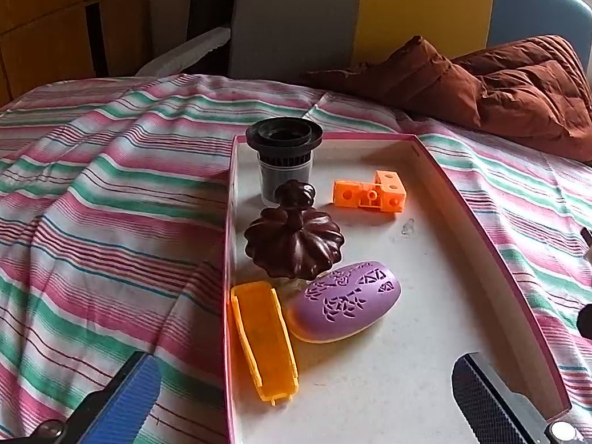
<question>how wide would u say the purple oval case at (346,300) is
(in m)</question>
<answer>0.040 meters</answer>
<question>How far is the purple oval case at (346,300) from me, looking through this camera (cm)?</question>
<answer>Looks like 19.5 centimeters.</answer>
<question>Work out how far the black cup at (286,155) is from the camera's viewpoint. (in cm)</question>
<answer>Depth: 24.6 centimeters.</answer>
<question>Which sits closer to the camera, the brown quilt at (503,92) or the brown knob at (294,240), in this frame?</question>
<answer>The brown knob is nearer the lens.</answer>
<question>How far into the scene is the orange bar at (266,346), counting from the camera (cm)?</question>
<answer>I'd say 18.5 centimeters.</answer>
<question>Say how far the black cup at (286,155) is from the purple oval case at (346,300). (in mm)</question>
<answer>About 115 millimeters apart.</answer>
